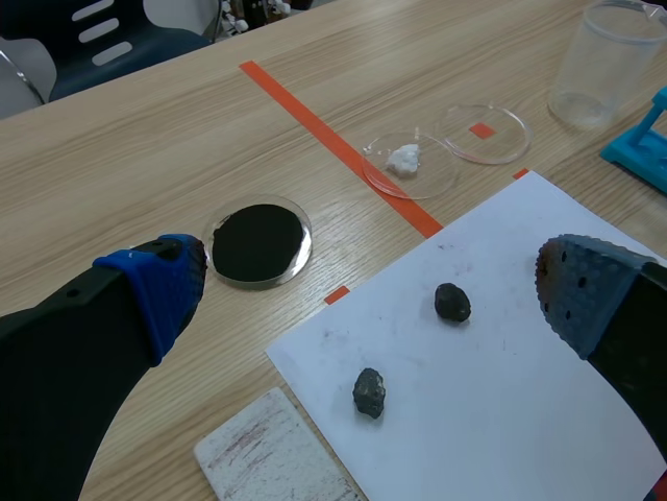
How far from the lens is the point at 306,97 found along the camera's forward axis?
0.457m

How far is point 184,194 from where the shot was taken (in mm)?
373

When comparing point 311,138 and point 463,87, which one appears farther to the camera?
point 463,87

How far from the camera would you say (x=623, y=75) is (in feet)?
1.239

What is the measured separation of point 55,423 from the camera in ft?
0.216

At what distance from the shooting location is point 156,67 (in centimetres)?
49.6

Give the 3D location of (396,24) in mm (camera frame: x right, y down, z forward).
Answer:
(80, -317, 552)

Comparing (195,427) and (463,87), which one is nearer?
(195,427)

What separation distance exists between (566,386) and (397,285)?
133 millimetres

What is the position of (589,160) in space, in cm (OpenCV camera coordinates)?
(24.7, -9.6, 39.9)

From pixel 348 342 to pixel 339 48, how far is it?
15.63 inches

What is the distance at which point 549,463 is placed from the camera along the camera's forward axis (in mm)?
244

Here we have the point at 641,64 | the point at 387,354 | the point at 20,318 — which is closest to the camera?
the point at 20,318

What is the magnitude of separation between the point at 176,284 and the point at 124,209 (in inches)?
12.16

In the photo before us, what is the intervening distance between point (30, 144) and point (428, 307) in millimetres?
426

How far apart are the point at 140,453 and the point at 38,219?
0.236 m

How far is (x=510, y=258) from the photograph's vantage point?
33.1cm

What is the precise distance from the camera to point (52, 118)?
17.35 inches

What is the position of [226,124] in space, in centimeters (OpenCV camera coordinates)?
(-11.6, -14.0, 43.0)

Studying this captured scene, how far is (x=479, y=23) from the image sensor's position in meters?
0.554

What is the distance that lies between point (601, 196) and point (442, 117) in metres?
0.172

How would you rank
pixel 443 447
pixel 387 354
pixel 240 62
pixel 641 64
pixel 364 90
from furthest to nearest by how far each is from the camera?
pixel 240 62 → pixel 364 90 → pixel 641 64 → pixel 387 354 → pixel 443 447

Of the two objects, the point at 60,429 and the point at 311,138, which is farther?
the point at 311,138
